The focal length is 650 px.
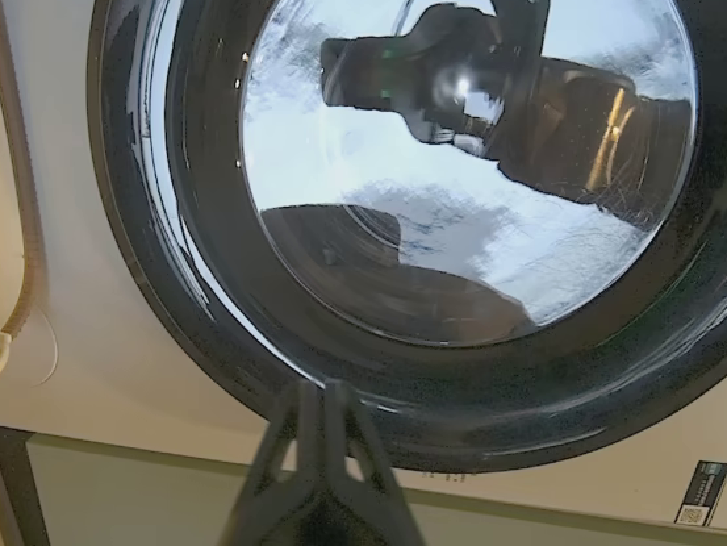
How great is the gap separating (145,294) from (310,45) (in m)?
0.22

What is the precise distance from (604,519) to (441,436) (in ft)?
0.55

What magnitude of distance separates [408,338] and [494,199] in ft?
0.41

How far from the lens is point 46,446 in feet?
1.98

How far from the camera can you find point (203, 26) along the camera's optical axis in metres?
0.43

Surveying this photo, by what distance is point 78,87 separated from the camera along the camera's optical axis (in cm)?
46.7

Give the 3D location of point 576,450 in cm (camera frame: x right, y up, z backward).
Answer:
(15.1, -12.7, -46.0)

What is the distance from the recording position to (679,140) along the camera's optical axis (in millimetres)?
429

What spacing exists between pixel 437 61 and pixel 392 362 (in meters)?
0.21

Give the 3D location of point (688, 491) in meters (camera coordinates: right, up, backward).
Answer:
(0.246, -0.167, -0.493)

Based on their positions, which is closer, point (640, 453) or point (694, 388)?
point (694, 388)

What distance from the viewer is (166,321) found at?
48.6 centimetres

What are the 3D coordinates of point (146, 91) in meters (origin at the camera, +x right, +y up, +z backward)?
(-0.147, 0.123, -0.436)

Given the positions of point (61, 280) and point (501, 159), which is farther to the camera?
point (61, 280)

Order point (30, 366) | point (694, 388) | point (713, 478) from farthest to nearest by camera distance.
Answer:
point (30, 366), point (713, 478), point (694, 388)

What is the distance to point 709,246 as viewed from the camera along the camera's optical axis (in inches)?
16.80

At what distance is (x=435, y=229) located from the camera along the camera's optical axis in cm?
47.3

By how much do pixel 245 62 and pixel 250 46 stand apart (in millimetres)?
11

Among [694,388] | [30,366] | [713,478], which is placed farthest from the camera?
[30,366]

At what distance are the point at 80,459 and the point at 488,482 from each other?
38.4cm

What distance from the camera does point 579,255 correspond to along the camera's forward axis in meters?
0.46

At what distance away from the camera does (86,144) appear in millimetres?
482

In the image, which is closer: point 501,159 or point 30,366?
point 501,159
